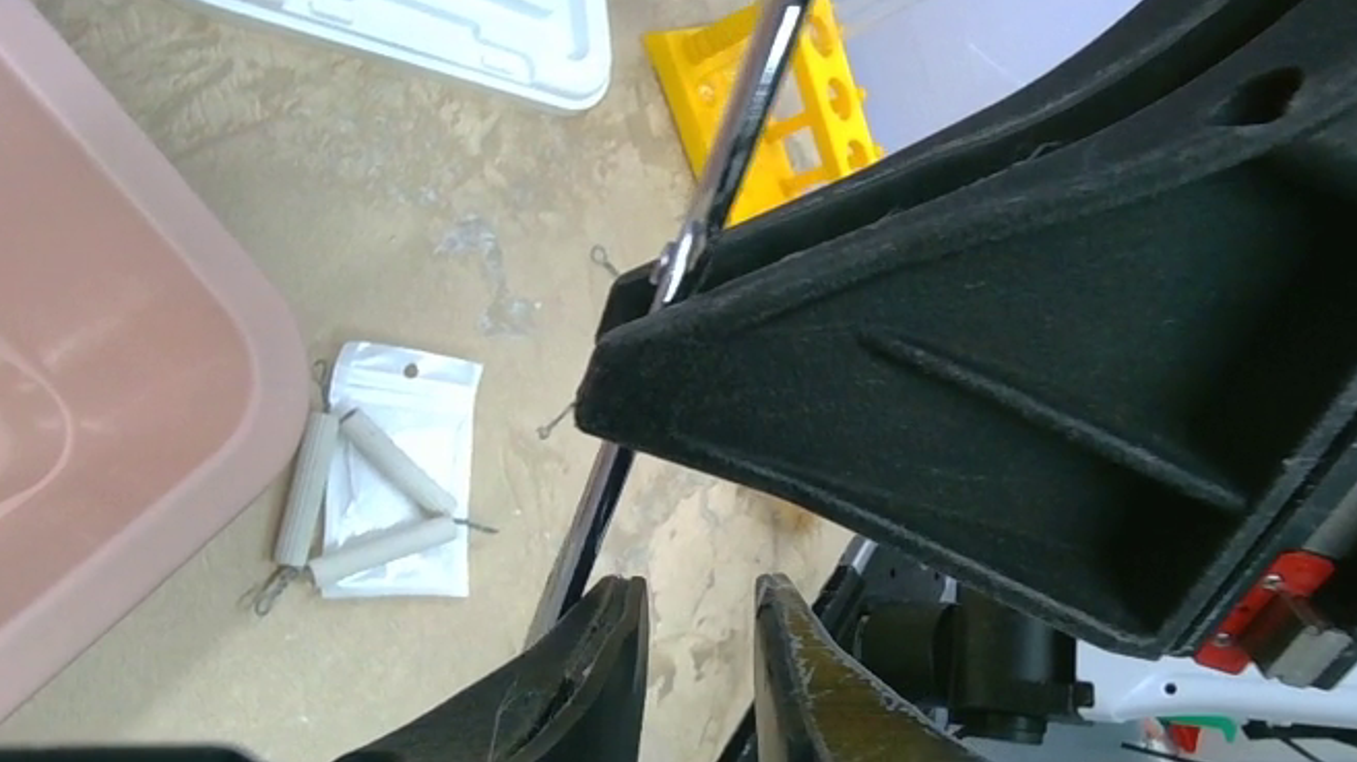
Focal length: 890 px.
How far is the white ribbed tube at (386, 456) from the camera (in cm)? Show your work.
Real span ≈ 5.4 cm
Opposite edges: (344, 415), (446, 514)
Span in the image = √((446 − 344)² + (514 − 415)²) = 142 px
Depth = focal length × real span ÷ span in the image = 890 × 5.4 ÷ 142 = 33.8 cm
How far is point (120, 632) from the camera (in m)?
0.27
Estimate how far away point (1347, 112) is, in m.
0.09
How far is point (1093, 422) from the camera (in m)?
0.10
